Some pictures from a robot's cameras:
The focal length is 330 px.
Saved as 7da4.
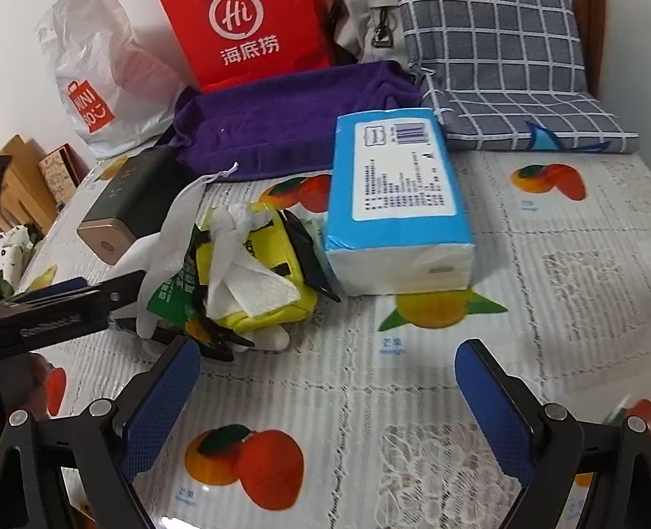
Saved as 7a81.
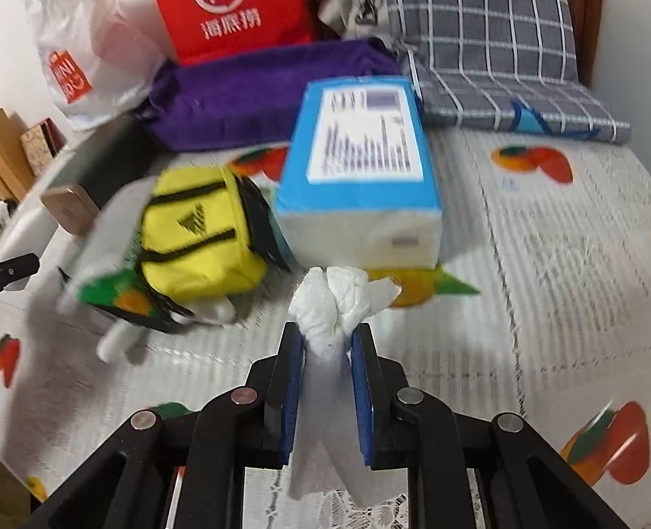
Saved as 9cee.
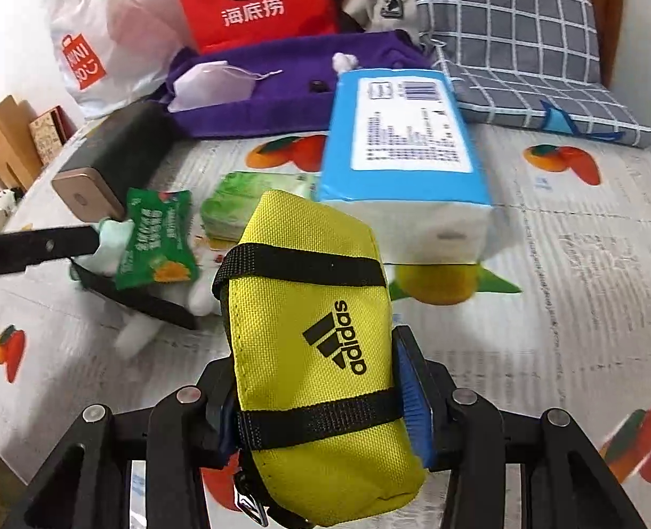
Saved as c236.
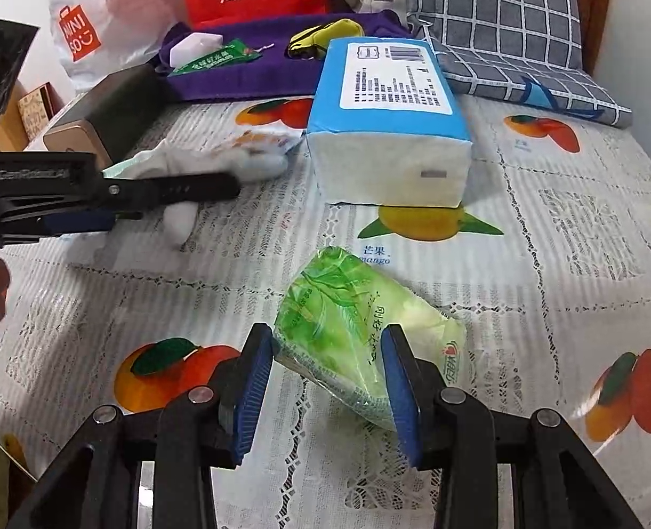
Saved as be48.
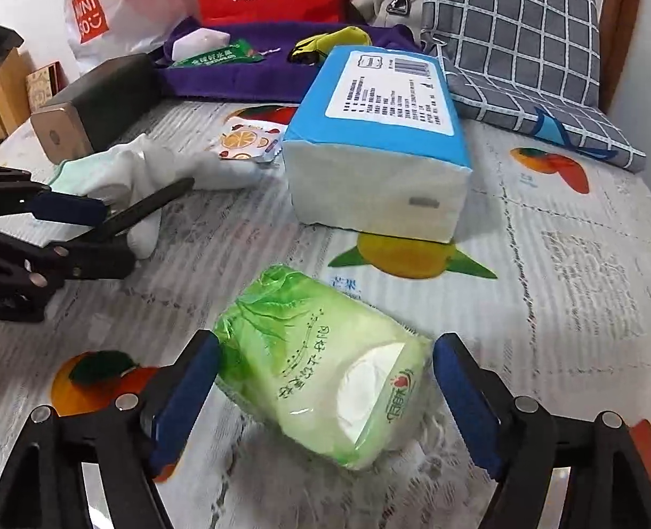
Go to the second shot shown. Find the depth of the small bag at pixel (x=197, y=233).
18.9 cm from the camera.
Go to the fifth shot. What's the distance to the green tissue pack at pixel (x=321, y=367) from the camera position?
Looks like 10.3 cm.
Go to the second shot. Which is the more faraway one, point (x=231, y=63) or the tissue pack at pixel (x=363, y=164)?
Farther: point (x=231, y=63)
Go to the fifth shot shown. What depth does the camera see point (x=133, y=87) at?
About 24.8 cm from the camera.
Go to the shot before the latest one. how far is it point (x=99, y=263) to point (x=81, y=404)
Roughly 10.0 cm in a straight line.
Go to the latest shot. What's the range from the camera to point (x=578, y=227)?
Close to 18.3 cm.
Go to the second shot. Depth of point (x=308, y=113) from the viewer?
22.2 cm.
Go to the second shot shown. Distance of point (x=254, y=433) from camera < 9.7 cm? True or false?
true
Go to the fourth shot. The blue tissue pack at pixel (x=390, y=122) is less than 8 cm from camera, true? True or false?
false
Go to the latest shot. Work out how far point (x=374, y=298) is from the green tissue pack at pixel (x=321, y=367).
The distance is about 5.6 cm.
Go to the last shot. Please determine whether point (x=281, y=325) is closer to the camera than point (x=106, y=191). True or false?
true
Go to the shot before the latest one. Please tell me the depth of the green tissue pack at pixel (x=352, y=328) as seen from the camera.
I'd say 12.7 cm.
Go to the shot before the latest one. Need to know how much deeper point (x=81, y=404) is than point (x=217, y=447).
7.3 cm, approximately.
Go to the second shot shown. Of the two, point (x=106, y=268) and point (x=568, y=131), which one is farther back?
Point (x=568, y=131).
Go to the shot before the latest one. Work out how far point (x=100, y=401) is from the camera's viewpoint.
13.9 cm or so.
